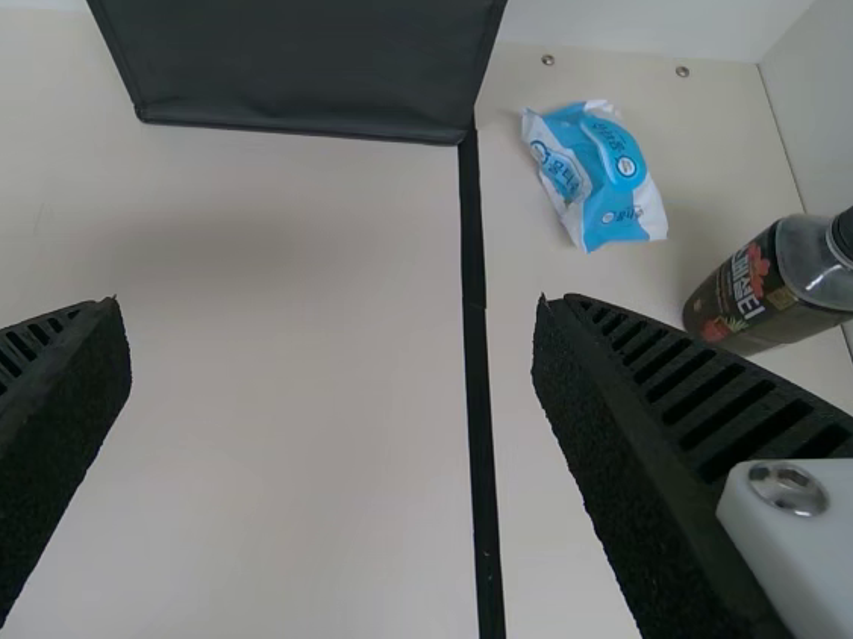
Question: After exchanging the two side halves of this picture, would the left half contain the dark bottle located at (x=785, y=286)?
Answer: yes

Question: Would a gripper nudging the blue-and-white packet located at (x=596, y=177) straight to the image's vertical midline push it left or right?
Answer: left

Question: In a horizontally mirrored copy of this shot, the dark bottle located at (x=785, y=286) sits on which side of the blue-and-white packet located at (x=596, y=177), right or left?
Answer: left

